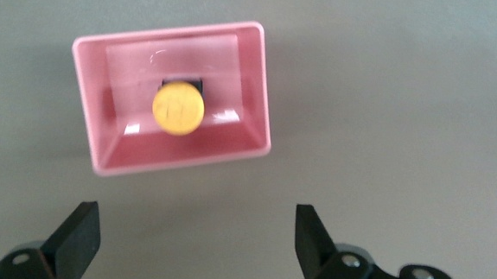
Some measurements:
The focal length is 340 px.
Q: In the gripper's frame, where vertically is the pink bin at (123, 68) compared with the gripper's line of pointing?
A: Up: 0.06 metres
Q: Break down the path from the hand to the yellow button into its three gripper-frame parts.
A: Left: 0.02 metres / up: 0.04 metres / forward: 0.09 metres
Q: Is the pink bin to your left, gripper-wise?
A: Yes
